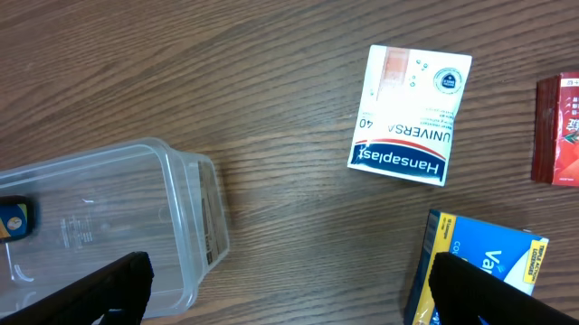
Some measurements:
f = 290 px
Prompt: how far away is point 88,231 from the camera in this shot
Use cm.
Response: 34.4 cm.

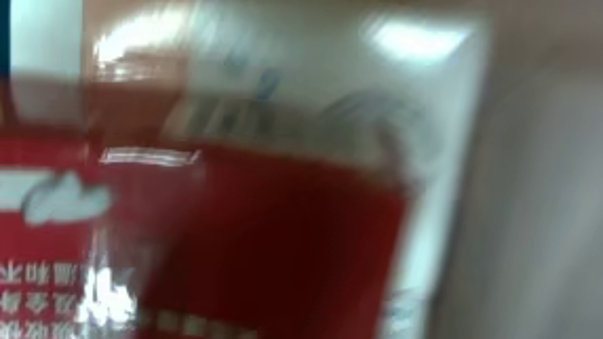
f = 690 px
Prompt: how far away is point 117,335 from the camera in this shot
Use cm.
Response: 9.2 cm.

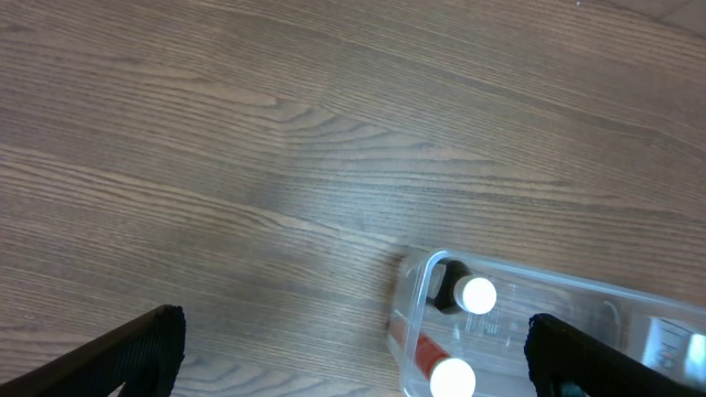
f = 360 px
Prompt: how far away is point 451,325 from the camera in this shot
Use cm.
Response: 40.6 cm.

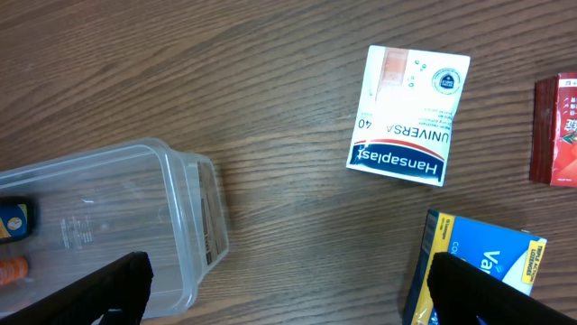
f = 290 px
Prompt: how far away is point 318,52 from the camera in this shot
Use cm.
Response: 29.1 cm.

